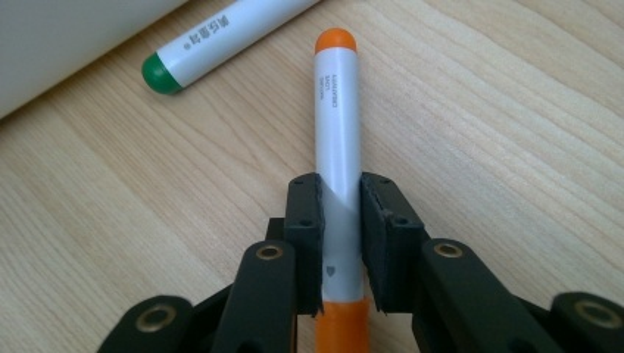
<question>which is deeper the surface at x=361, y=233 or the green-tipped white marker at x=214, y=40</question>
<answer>The green-tipped white marker at x=214, y=40 is deeper.</answer>
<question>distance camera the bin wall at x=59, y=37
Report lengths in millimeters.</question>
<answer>Its depth is about 102 mm.</answer>
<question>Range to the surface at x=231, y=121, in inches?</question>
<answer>Roughly 4.7 in.</answer>
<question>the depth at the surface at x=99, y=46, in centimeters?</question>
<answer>11.3 cm.</answer>
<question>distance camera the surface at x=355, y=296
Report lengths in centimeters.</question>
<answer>Close to 8.1 cm.</answer>
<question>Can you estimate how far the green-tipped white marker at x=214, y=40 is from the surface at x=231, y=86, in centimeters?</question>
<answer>It's about 1.7 cm.</answer>
